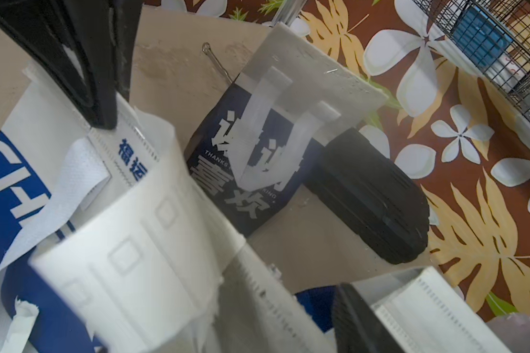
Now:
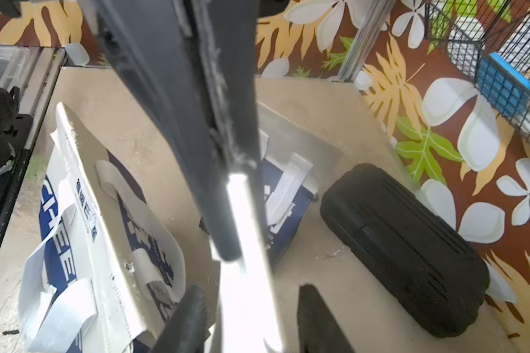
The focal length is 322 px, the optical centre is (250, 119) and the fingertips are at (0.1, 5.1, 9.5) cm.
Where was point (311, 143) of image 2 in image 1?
[351, 91]
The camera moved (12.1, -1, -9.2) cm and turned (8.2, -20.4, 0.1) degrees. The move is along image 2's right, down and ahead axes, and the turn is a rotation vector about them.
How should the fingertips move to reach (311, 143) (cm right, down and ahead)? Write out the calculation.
Match in image 1: (351, 91)
Lens distortion: small
Corrected for the turn = (351, 91) rotated by (-8.2, 20.4, -0.1) degrees = (500, 136)
Parallax in x = 500 − 311 = 189 px
Pixels from centre = 500 − 250 = 250 px
Depth = (focal length × move right − pixels from centre × move ahead) / parallax = (322 × 12.1 − 250 × (-9.2)) / 189 = (3896.2 − (-2300)) / 189 = 6196.2 / 189 = 32.8 cm
Right of the camera ≈ 6.3 cm
Down from the camera ≈ 2.3 cm
Offset = (right, down, depth) − fingertips = (6.3, 2.3, 32.8) − (0.1, 5.1, 9.5) = (6.2, -2.8, 23.3) cm
Would the fingertips close on that exact spot? no
